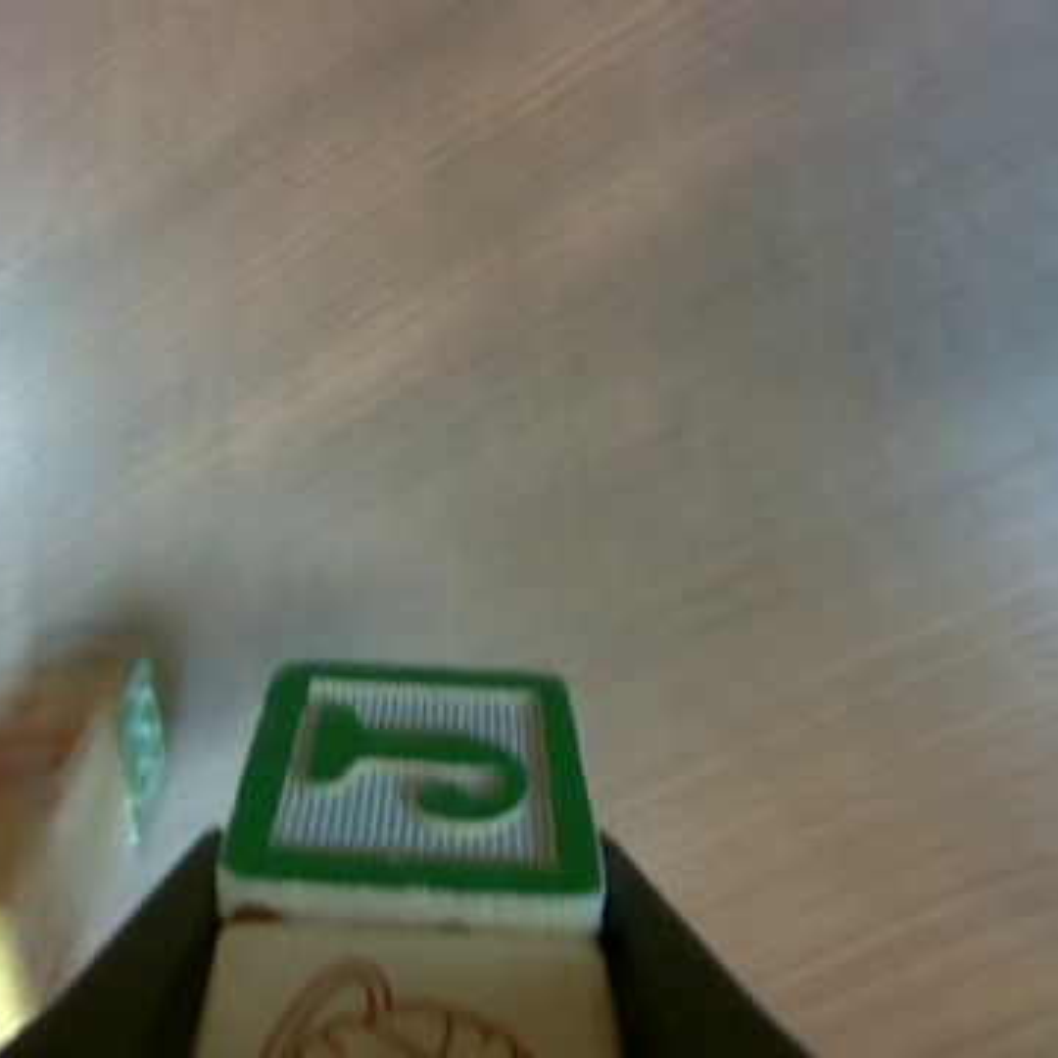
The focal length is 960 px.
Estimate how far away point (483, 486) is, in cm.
21.5
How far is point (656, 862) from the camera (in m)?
0.253
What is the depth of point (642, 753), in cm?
24.0
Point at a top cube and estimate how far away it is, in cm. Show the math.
Position in the image: (412, 812)
Edges: (241, 787), (590, 804)
Size in pixels = √((590 - 241)² + (804 - 787)²) = 349 px
Actual size ≈ 2.9 cm
Distance = focal length · actual size / size in pixels = 960 · 2.9 / 349 = 8.0 cm
